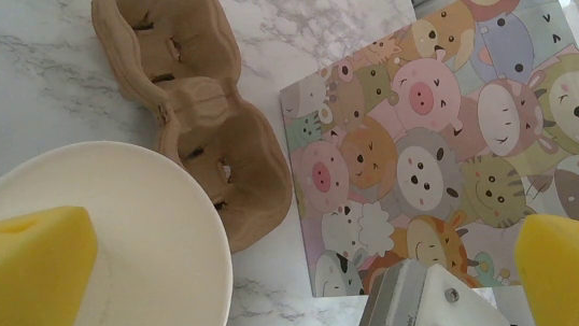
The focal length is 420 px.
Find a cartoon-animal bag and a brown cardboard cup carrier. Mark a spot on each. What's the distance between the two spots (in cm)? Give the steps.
Cartoon-animal bag: at (454, 137), depth ≈ 31.6 cm
Brown cardboard cup carrier: at (191, 104), depth ≈ 29.5 cm
Difference across the image ≈ 19.4 cm
Depth difference = 31.6 − 29.5 = 2.1 cm
Distance = √(difference across the image² + depth difference²) = √(19.4² + 2.1²) = 19.5 cm
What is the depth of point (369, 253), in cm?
36.1
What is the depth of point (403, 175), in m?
0.34
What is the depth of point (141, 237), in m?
0.14
